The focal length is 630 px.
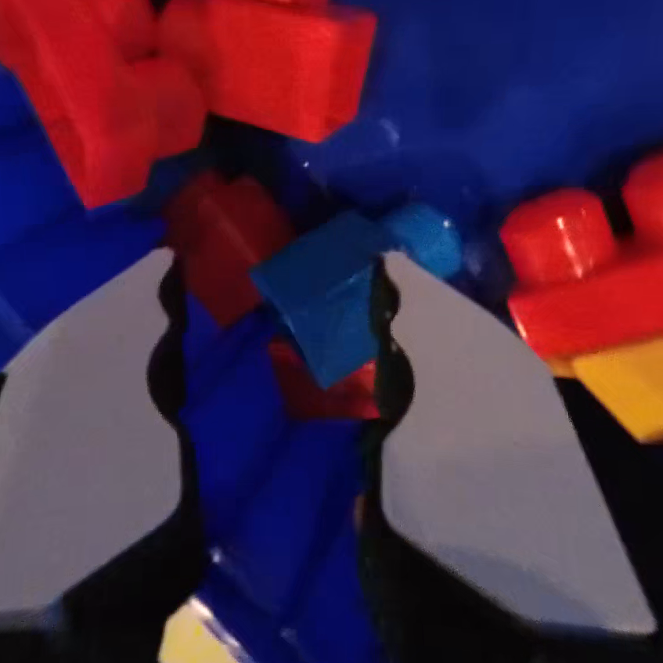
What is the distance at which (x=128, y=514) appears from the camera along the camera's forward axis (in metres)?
0.07

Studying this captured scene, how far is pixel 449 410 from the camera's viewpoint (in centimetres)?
9.0

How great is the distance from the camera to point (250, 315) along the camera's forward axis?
22.4 cm

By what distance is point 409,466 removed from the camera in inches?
3.18

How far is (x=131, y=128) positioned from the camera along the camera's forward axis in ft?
0.50

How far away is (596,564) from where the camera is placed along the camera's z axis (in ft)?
0.23
